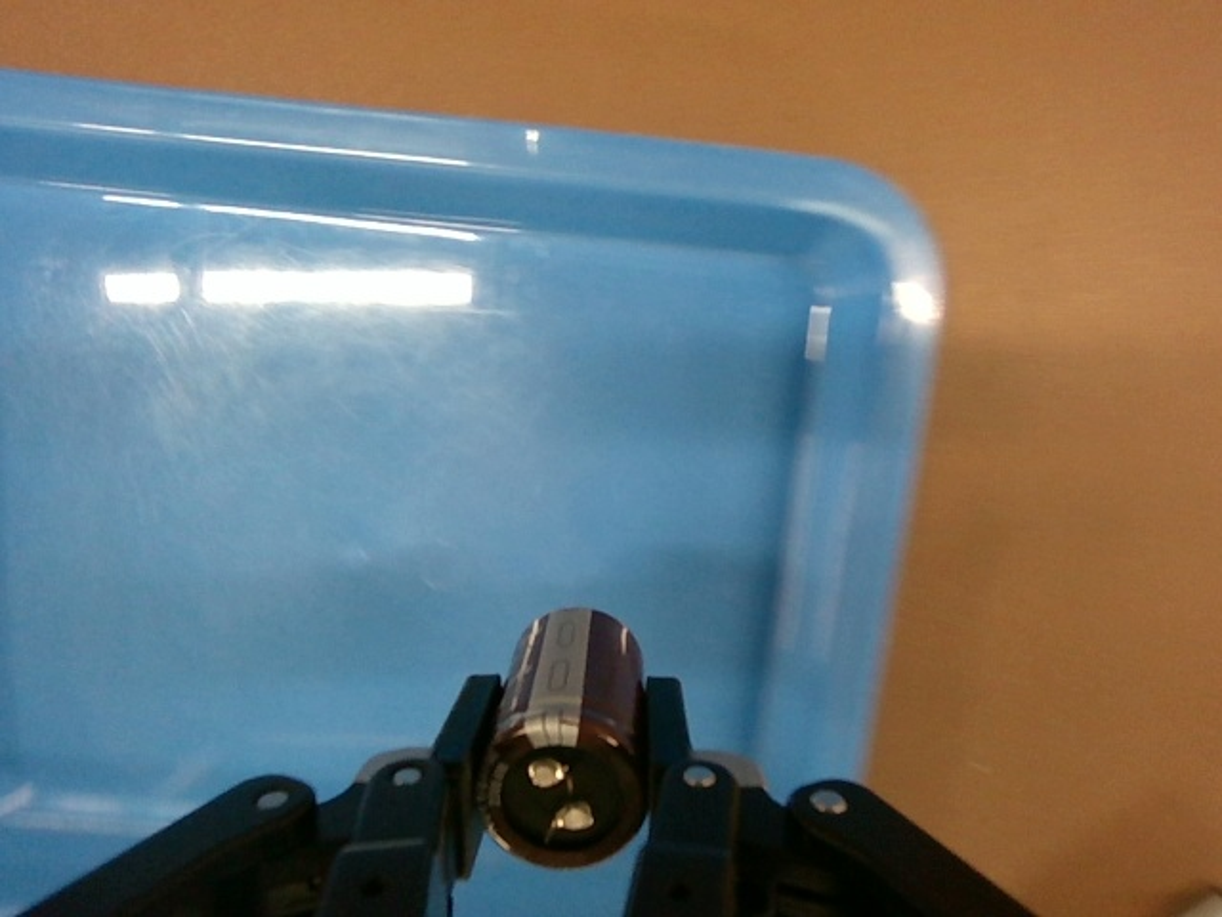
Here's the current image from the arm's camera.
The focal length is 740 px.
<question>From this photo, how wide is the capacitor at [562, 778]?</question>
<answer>roughly 25 mm</answer>
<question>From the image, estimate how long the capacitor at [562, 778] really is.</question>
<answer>49 mm end to end.</answer>
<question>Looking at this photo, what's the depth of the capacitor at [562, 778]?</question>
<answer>It's 121 mm away.</answer>
